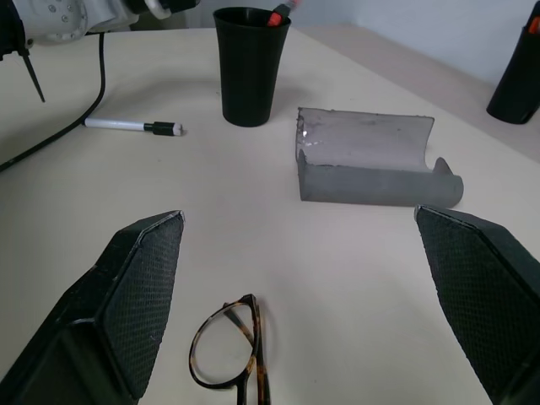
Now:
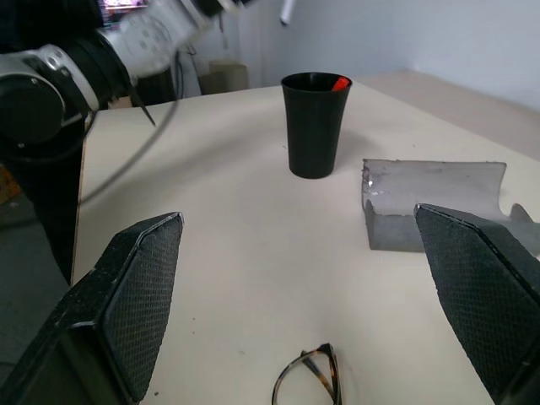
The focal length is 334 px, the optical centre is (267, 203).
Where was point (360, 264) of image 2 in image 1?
[290, 215]
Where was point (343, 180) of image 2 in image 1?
[278, 130]
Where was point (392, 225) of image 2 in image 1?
[323, 175]
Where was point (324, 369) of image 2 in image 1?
[246, 320]
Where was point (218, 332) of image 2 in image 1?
hidden
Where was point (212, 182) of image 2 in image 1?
[135, 127]
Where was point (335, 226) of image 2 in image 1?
[267, 176]
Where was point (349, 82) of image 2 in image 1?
[288, 20]
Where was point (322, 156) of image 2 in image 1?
[257, 103]
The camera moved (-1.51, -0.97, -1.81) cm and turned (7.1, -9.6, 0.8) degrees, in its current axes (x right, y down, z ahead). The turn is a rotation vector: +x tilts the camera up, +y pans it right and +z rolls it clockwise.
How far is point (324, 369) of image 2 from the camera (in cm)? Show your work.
Same point in image 1: (246, 320)
Lens distortion: small
Without the rotation = (246, 320) rotated by (-7.1, 9.6, -0.8) degrees = (305, 369)
Disparity in x = 305 - 324 = -19 px
Pixels from centre = 305 - 267 = 38 px
Depth = (focal length * move right - pixels from centre * move ahead) / disparity = (334 * (-1.51) - 38 * (-1.81)) / (-19) = (-504.34 - (-68.78)) / (-19) = -435.56 / (-19) = 22.9 cm
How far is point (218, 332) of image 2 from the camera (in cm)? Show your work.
Same point in image 1: hidden, so can't triangulate
Depth ≈ 25.2 cm
